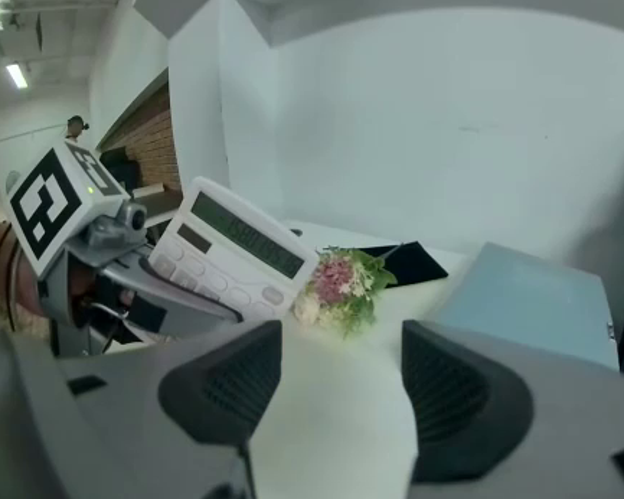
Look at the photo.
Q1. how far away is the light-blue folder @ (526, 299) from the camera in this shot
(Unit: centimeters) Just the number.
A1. 22.5

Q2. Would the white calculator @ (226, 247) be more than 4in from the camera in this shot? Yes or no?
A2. yes

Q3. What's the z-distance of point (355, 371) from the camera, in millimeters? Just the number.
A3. 257

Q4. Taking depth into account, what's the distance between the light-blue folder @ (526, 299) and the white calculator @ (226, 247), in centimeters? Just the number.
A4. 37.7

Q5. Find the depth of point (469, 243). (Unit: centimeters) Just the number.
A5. 46.9

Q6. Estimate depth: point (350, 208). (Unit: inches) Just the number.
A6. 24.8

